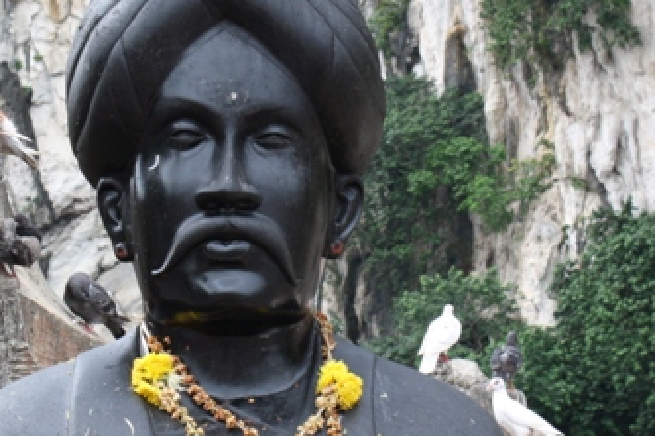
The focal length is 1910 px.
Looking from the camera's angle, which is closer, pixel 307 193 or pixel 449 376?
pixel 307 193

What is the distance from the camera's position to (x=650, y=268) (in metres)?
21.6

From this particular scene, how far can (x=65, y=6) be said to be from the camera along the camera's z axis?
2932cm

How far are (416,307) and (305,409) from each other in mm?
19368

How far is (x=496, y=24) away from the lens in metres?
24.3

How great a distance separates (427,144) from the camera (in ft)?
83.9

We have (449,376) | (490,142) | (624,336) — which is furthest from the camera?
(490,142)

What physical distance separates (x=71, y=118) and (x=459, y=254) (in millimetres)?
22253

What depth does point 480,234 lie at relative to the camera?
83.2 ft

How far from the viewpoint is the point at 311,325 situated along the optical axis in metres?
3.65

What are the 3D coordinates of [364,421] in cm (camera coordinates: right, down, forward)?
(7, 37, 351)

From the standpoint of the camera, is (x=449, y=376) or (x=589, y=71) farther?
(x=589, y=71)

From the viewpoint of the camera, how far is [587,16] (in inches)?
934

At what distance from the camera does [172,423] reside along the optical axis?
3.46 metres

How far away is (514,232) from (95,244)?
6677mm

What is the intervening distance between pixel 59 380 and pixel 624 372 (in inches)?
702

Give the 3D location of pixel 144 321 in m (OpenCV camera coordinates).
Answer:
(-0.35, 0.20, 3.65)

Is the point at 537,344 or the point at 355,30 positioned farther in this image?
the point at 537,344

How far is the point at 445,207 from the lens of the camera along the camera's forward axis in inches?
1014

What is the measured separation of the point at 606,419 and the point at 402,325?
3054 millimetres

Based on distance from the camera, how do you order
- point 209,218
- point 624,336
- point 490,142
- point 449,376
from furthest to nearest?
point 490,142 > point 624,336 > point 449,376 > point 209,218

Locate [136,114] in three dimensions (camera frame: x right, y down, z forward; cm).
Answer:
(-35, -19, 351)

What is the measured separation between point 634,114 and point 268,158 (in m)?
20.1
